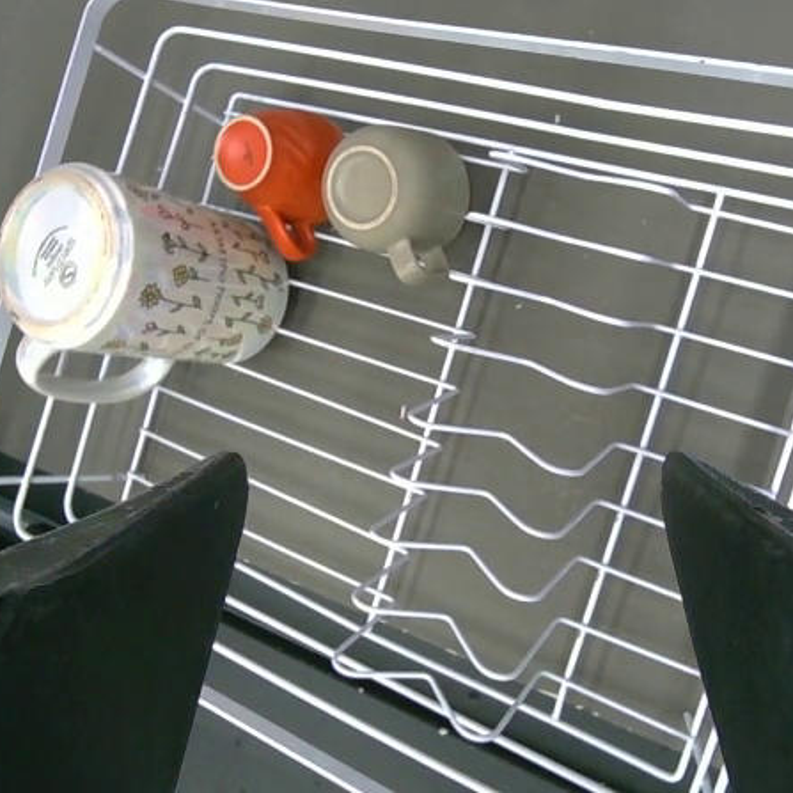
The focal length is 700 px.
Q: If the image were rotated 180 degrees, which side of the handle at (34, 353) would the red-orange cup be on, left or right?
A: left
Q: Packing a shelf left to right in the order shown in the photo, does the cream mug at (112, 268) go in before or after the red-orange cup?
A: before
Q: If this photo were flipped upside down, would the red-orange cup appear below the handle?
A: yes
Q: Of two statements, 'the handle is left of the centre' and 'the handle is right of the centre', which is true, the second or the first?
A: the first
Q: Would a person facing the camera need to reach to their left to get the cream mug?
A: no
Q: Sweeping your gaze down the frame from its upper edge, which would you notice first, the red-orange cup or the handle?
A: the red-orange cup
